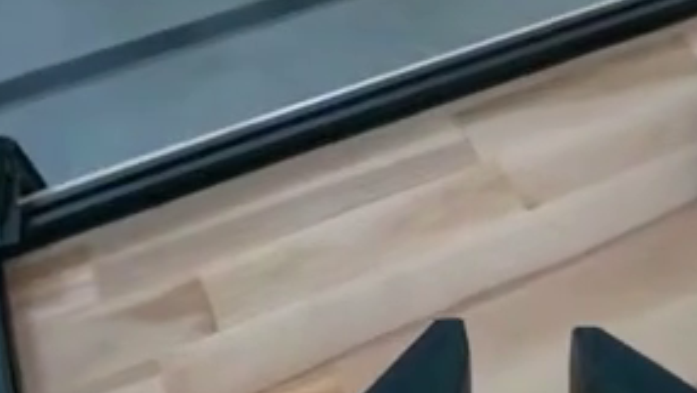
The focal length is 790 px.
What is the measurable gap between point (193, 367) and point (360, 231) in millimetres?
117

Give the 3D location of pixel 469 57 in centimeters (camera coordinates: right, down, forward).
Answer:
(7.9, -9.0, 50.5)

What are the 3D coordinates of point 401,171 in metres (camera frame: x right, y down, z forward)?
(0.034, -0.015, 0.481)

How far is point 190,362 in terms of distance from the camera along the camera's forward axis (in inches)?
16.77

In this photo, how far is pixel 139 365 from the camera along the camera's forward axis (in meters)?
0.429

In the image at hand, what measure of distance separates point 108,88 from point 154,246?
1.395 meters

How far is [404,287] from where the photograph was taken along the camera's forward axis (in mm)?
435

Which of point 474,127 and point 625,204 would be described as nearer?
point 625,204

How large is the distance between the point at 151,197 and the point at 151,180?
0.033ft

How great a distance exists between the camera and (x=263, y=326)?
0.432 meters

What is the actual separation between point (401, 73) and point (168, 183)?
0.157 metres

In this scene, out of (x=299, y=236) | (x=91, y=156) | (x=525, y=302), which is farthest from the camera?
(x=91, y=156)

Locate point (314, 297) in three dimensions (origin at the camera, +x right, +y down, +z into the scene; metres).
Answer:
(-0.017, 0.056, 0.438)

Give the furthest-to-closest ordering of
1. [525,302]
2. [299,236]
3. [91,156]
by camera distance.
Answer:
[91,156], [299,236], [525,302]

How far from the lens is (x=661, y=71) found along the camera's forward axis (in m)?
0.501

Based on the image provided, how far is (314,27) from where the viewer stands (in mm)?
1835

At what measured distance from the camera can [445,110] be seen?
1.653 feet

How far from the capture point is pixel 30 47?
1.889m

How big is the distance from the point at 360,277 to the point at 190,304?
0.309 feet

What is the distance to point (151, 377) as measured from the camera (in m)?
0.424

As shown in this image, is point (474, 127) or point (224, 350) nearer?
point (224, 350)

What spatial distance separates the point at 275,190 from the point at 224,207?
0.031m
